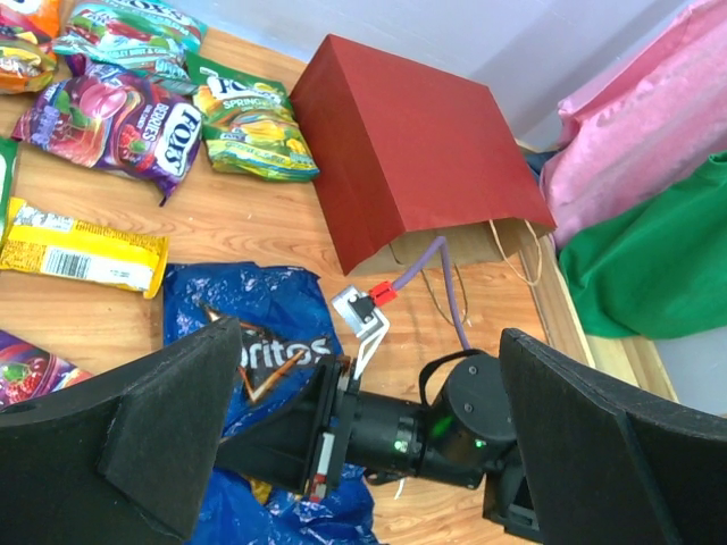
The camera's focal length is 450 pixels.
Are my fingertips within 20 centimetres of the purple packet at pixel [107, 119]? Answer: No
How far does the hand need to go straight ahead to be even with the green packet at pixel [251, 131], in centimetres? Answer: 36.7 centimetres
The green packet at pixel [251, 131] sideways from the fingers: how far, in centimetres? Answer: Left by 14.3 centimetres
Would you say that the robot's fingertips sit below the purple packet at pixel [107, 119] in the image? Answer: Yes
